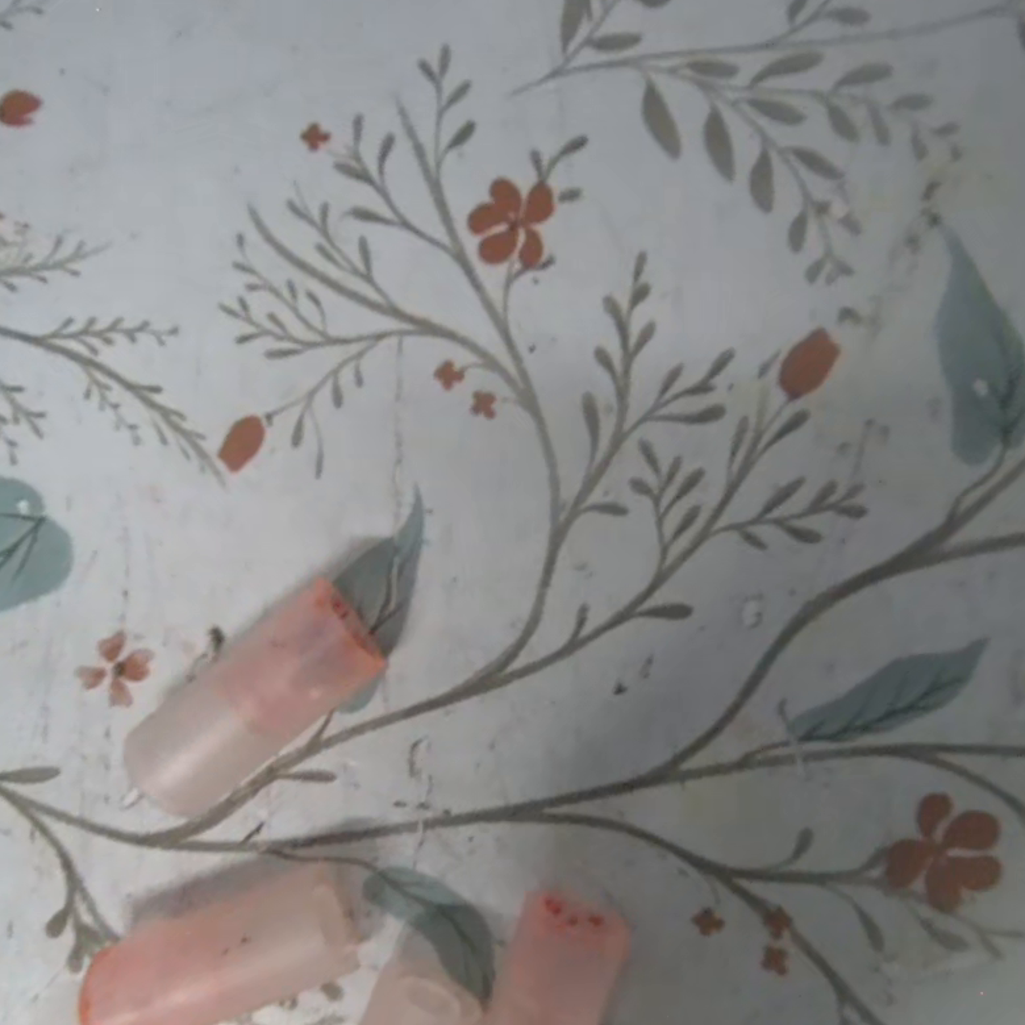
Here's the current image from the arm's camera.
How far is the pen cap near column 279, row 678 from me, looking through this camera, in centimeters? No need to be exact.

12 cm.

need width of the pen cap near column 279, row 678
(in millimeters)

15 mm.

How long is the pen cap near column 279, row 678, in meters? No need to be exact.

0.04 m.

